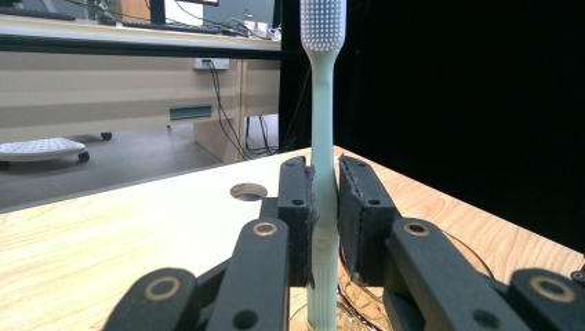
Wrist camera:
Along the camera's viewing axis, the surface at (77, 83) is 1.17 m out.
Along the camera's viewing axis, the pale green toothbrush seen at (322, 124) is 0.09 m out.
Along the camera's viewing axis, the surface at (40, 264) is 0.25 m out.
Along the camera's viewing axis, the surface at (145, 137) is 2.17 m out.
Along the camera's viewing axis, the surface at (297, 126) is 1.53 m out.
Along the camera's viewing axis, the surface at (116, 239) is 0.29 m out.
